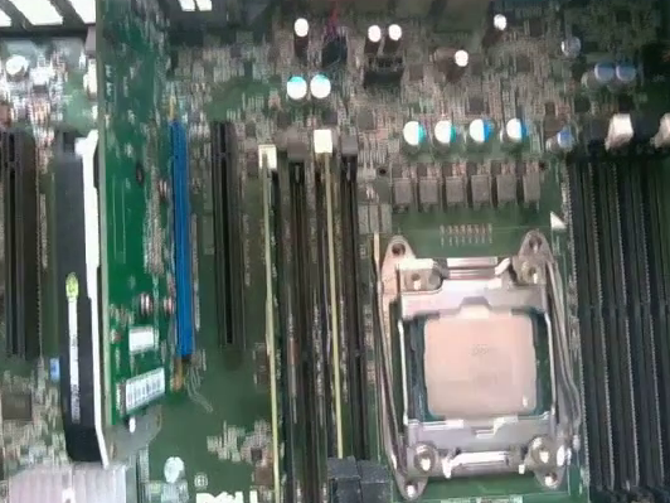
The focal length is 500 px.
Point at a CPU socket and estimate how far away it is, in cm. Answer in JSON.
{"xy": [480, 391], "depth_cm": 19.3}
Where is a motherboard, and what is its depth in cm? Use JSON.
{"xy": [304, 248], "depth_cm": 19.9}
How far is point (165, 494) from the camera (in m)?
0.196
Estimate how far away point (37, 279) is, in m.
0.198
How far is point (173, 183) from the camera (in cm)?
19.0
